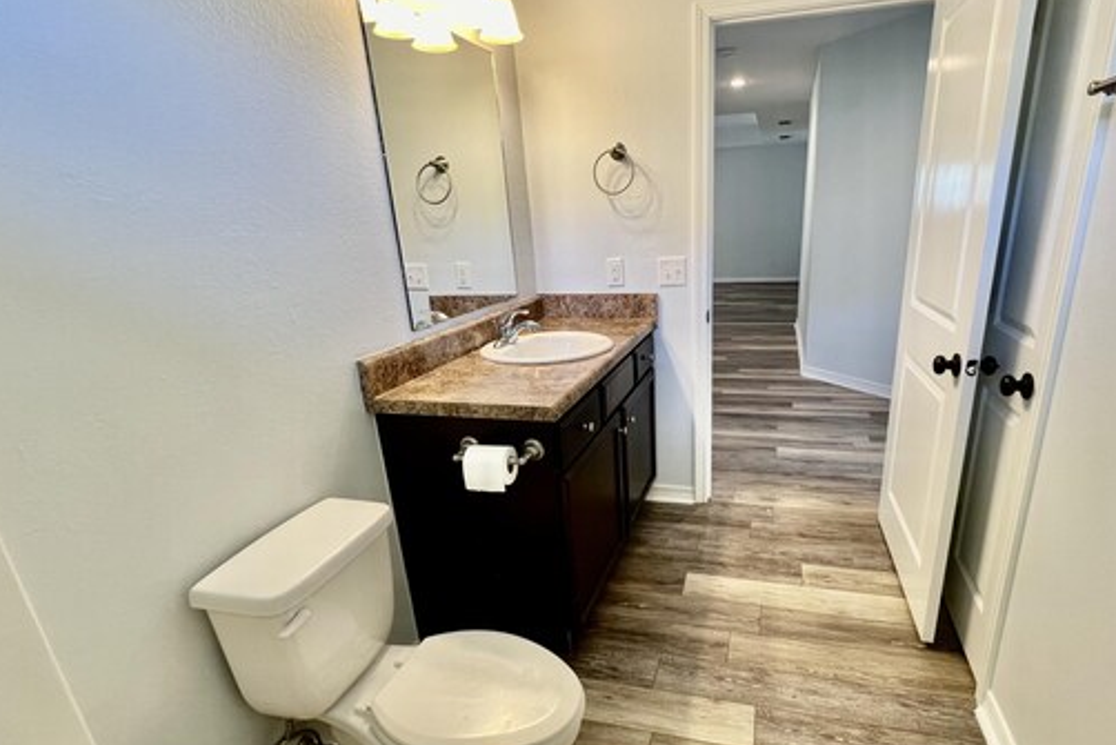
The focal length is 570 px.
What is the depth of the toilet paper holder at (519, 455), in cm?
149.4
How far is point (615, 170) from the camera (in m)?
2.297
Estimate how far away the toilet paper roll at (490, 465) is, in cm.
143.5
